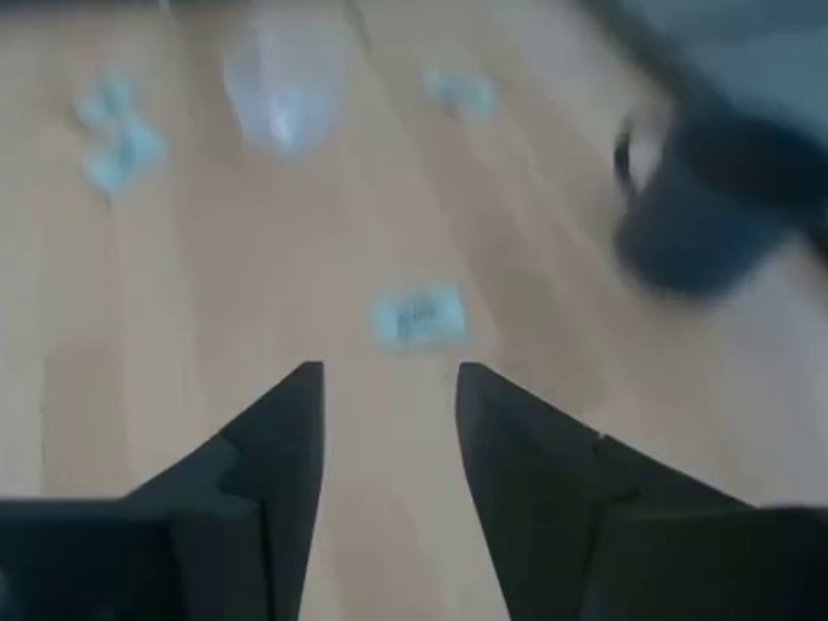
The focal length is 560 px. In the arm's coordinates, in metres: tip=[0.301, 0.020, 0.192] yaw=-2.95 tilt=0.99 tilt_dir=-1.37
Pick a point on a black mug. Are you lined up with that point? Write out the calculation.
Black mug: at (751, 181)
Going straight down, the gripper lands at: (357, 595)
Error right in the image ≈ 0.265 m
Error up in the image ≈ 0.240 m
Image right, in the arm's axes = (cos(yaw), sin(yaw)) = (cos(-2.95), sin(-2.95)) = (-0.982, -0.190)
Image up, in the arm's axes = (-sin(yaw), cos(yaw)) = (0.190, -0.982)
Move = error right · image right + error up · image up = 0.265 · (-0.982, -0.190) + 0.240 · (0.190, -0.982) = (-0.215, -0.286) m
Target = tip + move = (0.301, 0.020) + (-0.215, -0.286) = (0.086, -0.266) m
Length of the move = √((-0.215)² + (-0.286)²) = 0.358 m
Lined up (within 0.02 m)? 0.358 ≥ 0.02, so no
